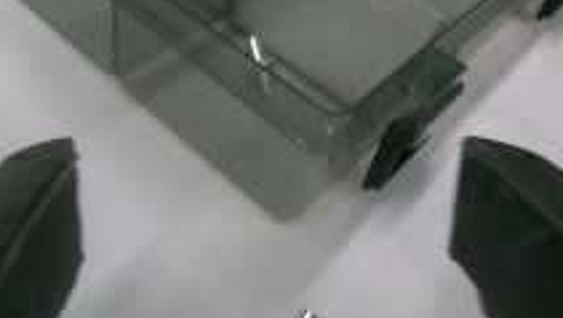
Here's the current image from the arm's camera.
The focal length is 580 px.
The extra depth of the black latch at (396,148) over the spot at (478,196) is 45 mm.
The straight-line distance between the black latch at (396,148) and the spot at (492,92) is 72 mm.
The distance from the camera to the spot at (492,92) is 193 mm.
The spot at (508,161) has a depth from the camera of 89 mm.
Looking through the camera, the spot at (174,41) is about 122 mm away.
